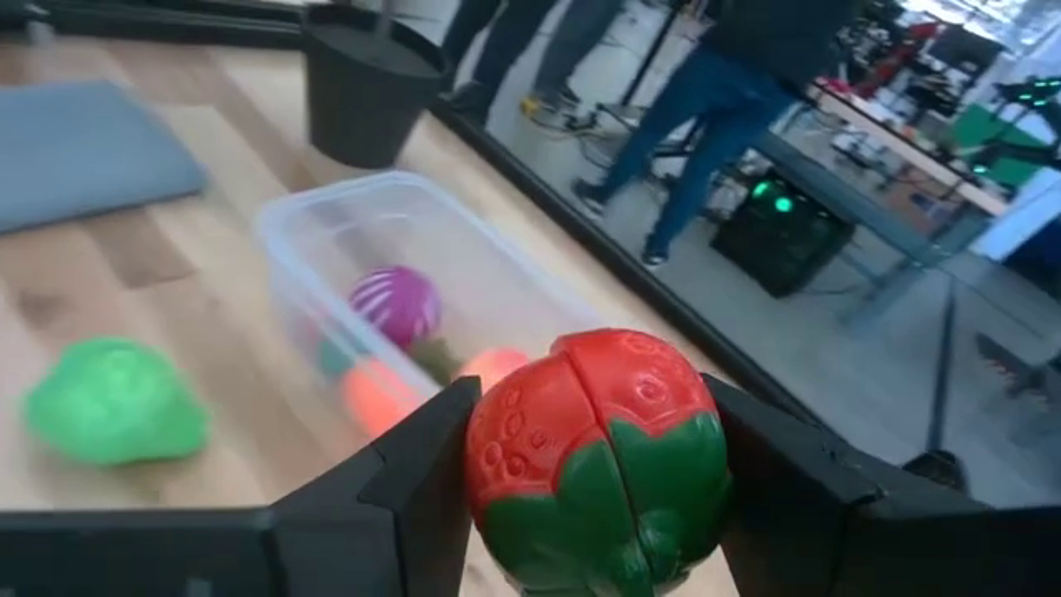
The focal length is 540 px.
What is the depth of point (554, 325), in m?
0.326
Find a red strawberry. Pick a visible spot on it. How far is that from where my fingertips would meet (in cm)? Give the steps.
Where the fingertips would meet: at (584, 393), depth ≈ 10.9 cm
Red strawberry: at (599, 451), depth ≈ 7.4 cm
Forward = object depth - fingertip depth = 7.4 - 10.9 = -3.5 cm
Right of the fingertips ≈ -0.1 cm
Down from the fingertips ≈ 0.2 cm
Distance = √(forward² + right² + down²) = √((-3.5)² + (-0.1)² + 0.2²) = 3.5 cm
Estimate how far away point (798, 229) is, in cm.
268.1
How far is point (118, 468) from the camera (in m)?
0.231
